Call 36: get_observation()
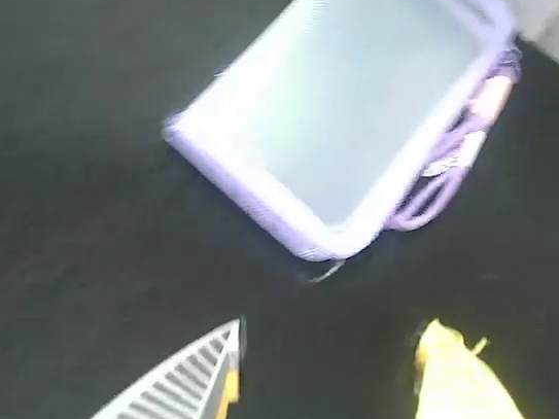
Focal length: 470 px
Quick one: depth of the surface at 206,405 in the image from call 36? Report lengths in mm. Roughly 84 mm.
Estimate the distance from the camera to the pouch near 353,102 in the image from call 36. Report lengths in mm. Roughly 279 mm.
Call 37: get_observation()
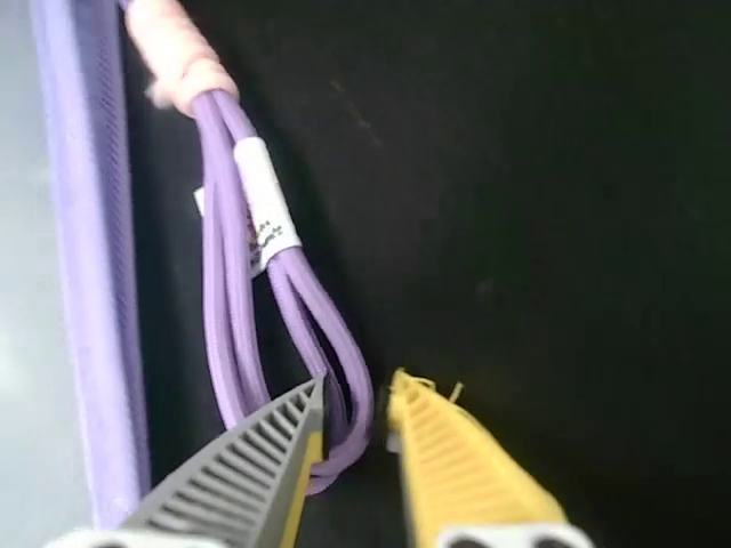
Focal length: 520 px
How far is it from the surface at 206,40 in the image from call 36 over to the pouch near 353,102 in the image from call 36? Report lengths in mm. Roughly 92 mm.
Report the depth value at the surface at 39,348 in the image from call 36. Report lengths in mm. Roughly 228 mm.
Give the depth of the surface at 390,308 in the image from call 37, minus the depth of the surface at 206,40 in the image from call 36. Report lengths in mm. -132 mm.
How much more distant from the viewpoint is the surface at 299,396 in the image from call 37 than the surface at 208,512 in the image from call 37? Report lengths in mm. Roughly 25 mm.
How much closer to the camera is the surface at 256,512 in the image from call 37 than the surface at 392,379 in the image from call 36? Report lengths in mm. 190 mm.
